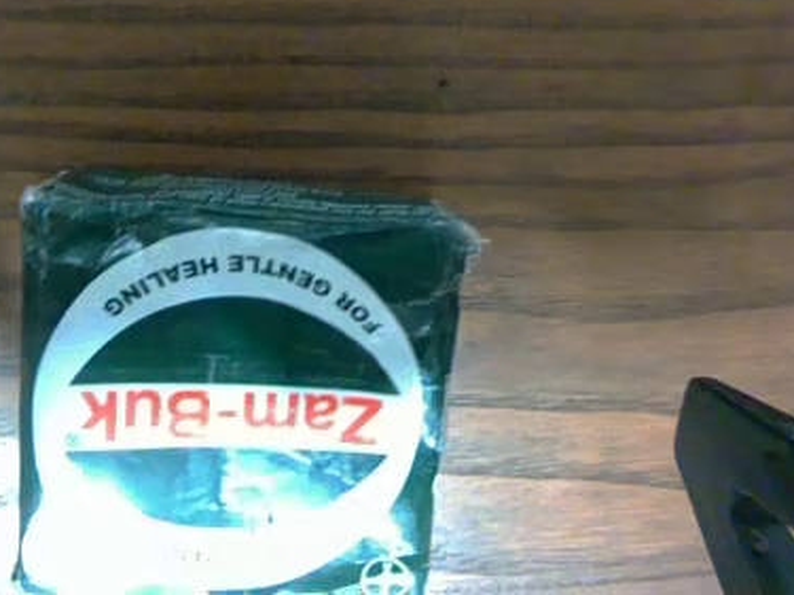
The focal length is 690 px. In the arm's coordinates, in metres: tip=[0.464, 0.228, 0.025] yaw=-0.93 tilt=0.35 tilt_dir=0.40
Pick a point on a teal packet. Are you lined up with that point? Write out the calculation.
Teal packet: at (242, 301)
Spot straight below the gripper: (301, 451)
Error right in the image ~ -0.008 m
Error up in the image ~ 0.022 m
Image right, in the arm's axes = (cos(yaw), sin(yaw)) = (cos(-0.93), sin(-0.93)) = (0.598, -0.802)
Image up, in the arm's axes = (-sin(yaw), cos(yaw)) = (0.802, 0.598)
Move = error right * image right + error up * image up = -0.008 * (0.598, -0.802) + 0.022 * (0.802, 0.598) = (0.013, 0.020) m
Target = tip + move = (0.464, 0.228) + (0.013, 0.020) = (0.477, 0.248) m
Length of the move = sqrt(0.013**2 + 0.020**2) = 0.024 m
Lined up (within 0.02 m)? 0.024 >= 0.02, so no
